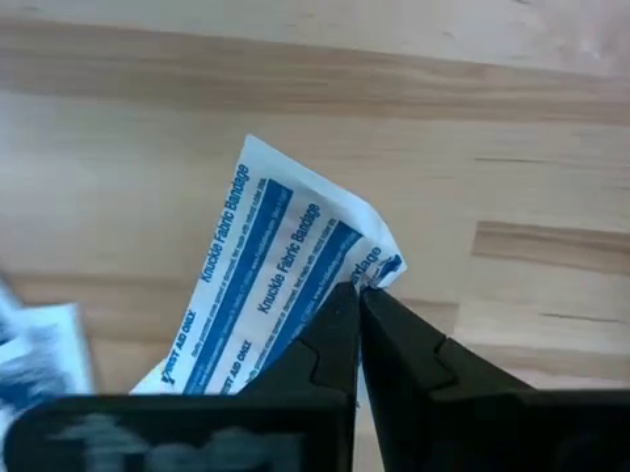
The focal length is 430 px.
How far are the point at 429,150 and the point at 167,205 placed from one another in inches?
3.11

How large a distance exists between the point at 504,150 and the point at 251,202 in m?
0.074

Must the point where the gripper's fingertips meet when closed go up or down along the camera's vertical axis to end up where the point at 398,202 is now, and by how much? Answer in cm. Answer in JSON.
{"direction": "up", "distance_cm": 2.9}

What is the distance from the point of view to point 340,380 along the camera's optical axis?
0.199ft

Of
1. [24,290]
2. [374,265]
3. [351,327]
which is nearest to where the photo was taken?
[351,327]

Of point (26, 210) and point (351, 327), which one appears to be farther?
point (26, 210)

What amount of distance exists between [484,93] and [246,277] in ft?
0.281

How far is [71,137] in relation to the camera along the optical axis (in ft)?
0.407

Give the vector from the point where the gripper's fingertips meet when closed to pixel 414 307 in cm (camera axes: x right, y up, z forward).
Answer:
(1.9, -0.5, 3.1)

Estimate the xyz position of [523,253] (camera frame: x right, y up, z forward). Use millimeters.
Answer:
(65, -6, 131)

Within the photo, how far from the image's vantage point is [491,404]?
42 mm

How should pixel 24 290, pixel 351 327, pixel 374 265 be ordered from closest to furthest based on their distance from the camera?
pixel 351 327 → pixel 374 265 → pixel 24 290

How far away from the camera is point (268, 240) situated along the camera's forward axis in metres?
0.125

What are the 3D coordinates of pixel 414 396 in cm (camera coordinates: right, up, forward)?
(1.5, -2.4, 6.4)

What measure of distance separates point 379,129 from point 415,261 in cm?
4.2

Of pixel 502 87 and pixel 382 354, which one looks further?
pixel 502 87

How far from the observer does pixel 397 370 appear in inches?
2.83

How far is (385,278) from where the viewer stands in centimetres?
11.6

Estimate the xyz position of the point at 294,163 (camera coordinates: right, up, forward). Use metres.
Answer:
(-0.006, 0.020, 0.119)

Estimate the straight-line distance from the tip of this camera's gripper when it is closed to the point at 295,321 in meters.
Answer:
0.027

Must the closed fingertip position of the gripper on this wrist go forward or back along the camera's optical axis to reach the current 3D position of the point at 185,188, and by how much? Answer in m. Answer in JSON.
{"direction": "forward", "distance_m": 0.019}

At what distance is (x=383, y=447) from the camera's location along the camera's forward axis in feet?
0.277

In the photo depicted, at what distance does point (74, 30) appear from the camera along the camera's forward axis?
11.4cm

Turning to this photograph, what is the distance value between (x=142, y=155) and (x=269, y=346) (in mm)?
68

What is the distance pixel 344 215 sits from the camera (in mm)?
118
